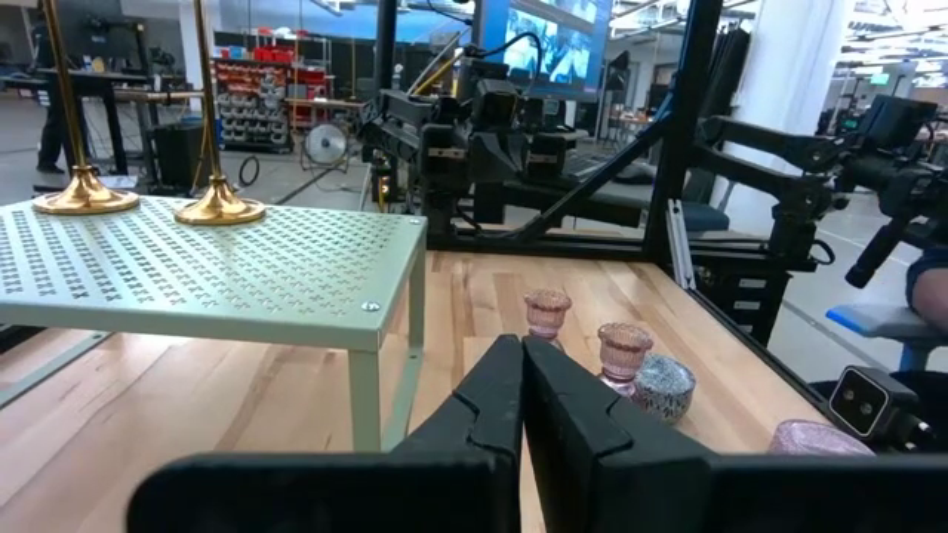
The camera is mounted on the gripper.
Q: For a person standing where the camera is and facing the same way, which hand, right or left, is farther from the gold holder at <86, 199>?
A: right
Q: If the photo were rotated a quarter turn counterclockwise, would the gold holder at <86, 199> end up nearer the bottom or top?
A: bottom
